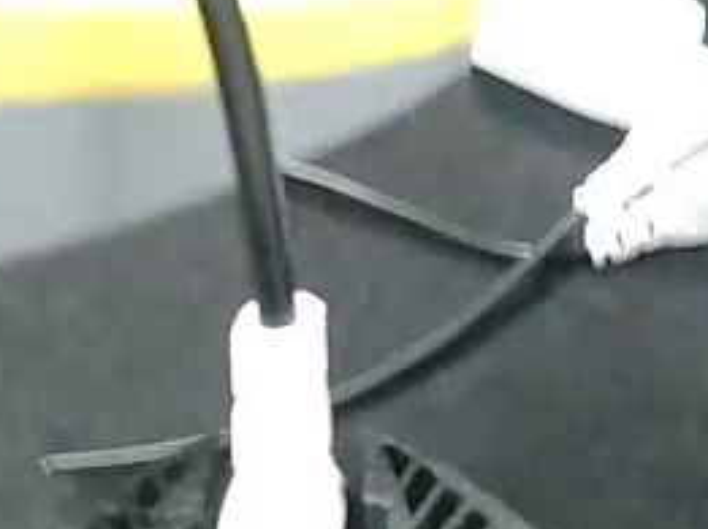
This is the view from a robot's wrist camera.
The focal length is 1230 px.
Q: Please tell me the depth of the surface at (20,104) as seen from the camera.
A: around 0.113m
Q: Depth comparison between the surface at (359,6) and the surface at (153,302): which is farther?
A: the surface at (153,302)
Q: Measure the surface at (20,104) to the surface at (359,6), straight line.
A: around 0.033m
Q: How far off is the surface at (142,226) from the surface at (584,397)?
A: around 0.110m
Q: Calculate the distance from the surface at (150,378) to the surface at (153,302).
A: around 0.019m
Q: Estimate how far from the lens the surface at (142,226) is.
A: around 0.291m
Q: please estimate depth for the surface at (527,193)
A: around 0.282m
